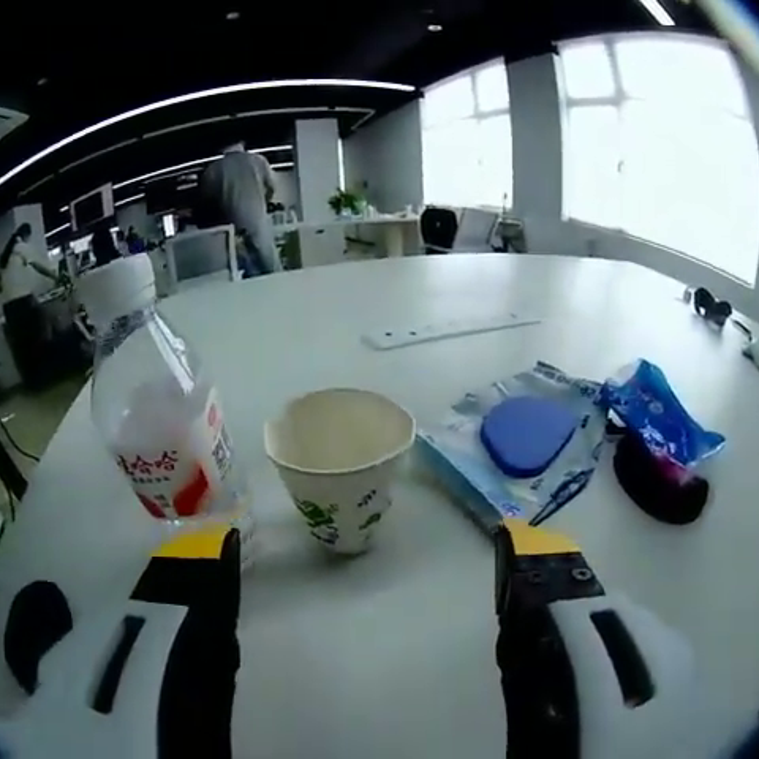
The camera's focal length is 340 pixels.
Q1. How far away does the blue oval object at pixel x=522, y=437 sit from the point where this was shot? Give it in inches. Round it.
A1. 10 in.

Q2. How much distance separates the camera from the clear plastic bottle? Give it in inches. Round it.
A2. 4 in.

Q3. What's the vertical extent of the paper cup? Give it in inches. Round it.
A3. 3 in.

